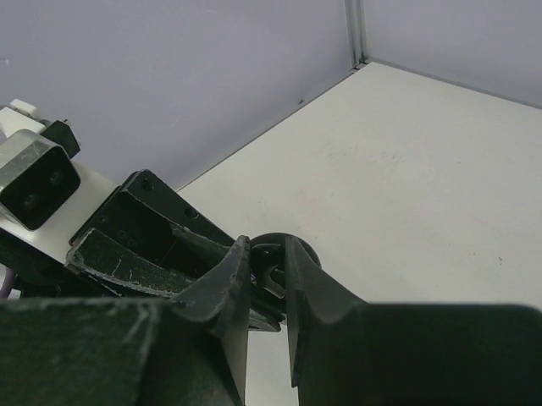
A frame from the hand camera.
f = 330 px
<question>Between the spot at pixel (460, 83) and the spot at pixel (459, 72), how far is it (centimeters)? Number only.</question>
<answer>2.3</answer>
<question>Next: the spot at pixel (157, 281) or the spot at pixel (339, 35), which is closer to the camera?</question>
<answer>spot at pixel (157, 281)</answer>
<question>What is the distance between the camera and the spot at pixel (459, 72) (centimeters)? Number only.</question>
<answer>64.8</answer>
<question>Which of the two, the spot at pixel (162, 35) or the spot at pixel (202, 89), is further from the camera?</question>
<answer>spot at pixel (202, 89)</answer>
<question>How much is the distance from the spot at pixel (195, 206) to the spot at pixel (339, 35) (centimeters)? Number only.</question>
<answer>54.2</answer>
